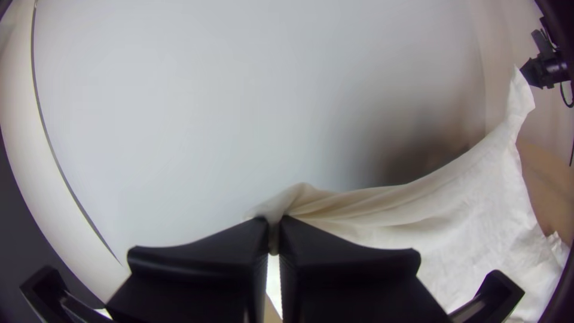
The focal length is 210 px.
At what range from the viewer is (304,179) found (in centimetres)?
54.7

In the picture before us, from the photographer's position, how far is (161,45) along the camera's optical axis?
36.7 cm

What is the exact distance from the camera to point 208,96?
1.423 ft

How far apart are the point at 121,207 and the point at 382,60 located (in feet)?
2.865

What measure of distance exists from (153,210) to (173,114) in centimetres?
28.9

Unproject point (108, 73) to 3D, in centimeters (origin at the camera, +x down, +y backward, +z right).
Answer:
(-23.4, -36.2, -41.9)

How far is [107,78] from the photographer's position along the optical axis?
1.202 ft

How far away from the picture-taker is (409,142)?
1.834ft

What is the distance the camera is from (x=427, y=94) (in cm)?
51.0

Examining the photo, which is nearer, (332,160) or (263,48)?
(263,48)

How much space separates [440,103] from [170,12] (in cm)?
86.9

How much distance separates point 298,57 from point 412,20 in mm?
428

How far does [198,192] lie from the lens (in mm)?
519

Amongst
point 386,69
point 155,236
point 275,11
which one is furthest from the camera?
point 155,236

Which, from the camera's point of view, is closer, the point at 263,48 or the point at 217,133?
the point at 263,48

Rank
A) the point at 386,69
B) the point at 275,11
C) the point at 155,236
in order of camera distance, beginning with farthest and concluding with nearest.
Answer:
the point at 155,236 → the point at 386,69 → the point at 275,11

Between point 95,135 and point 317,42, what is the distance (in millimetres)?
634

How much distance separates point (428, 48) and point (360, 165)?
0.476 m

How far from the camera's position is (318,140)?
0.512m

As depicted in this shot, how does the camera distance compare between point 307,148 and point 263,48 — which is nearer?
point 263,48

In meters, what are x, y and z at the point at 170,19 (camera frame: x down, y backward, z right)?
(-0.338, -0.344, -0.235)

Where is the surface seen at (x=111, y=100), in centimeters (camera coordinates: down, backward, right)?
(-16.8, -39.0, -41.3)

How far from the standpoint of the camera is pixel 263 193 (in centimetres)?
54.4
